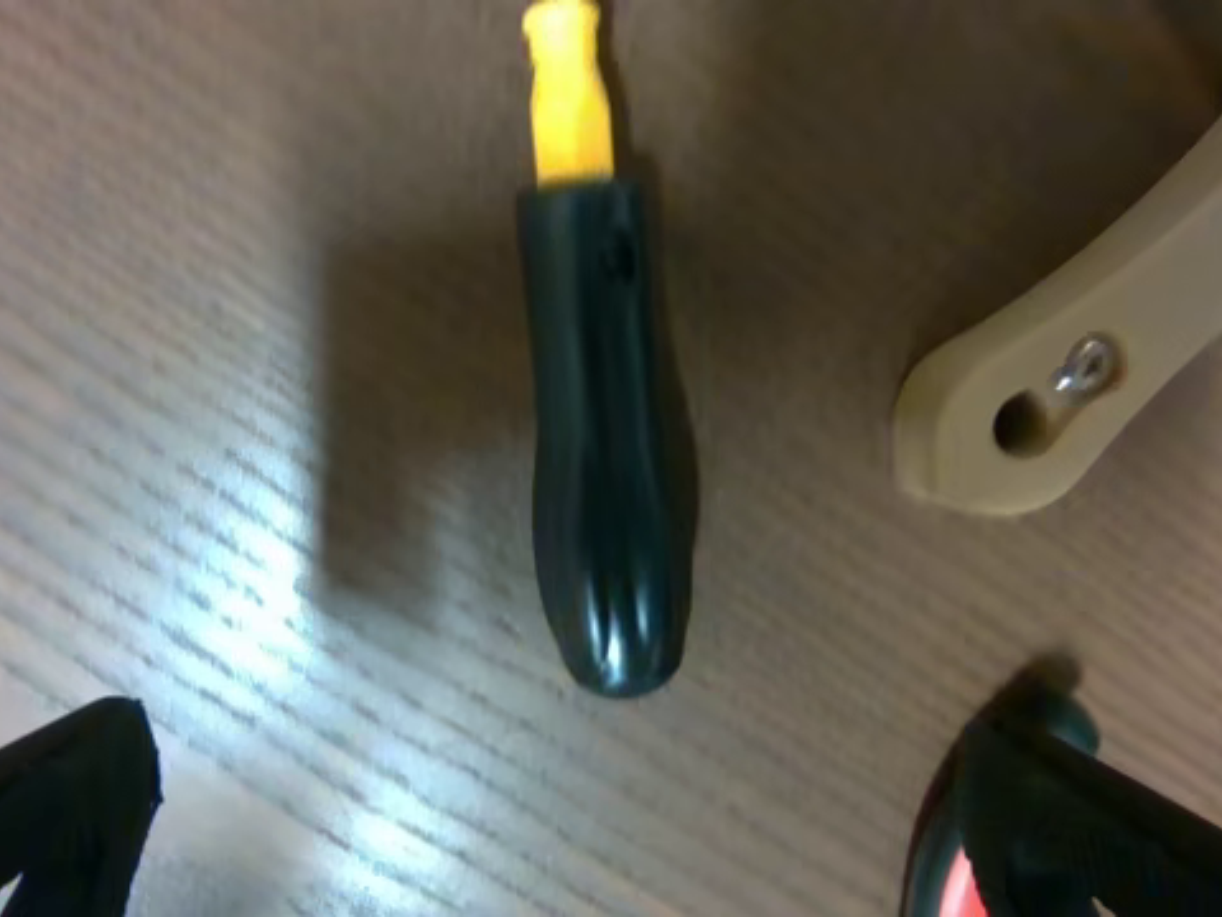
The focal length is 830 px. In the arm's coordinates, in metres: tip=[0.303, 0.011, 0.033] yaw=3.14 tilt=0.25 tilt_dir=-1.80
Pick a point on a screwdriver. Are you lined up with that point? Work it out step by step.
Screwdriver: pixel (612, 513)
Going straight down, the gripper lands at: (546, 644)
Offset right in the picture ≈ 0.010 m
Offset up in the picture ≈ 0.021 m
Picture right, in the arm's axes = (cos(yaw), sin(yaw)) = (cos(3.14), sin(3.14)) = (-1.000, 0.002)
Picture up, in the arm's axes = (-sin(yaw), cos(yaw)) = (-0.002, -1.000)
Move = offset right × picture right + offset up × picture up = 0.010 × (-1.000, 0.002) + 0.021 × (-0.002, -1.000) = (-0.010, -0.021) m
Goal = tip + move = (0.303, 0.011) + (-0.010, -0.021) = (0.293, -0.010) m
Distance to move = √((-0.010)² + (-0.021)²) = 0.023 m
Lined up (within 0.02 m)? 0.023 ≥ 0.02, so no
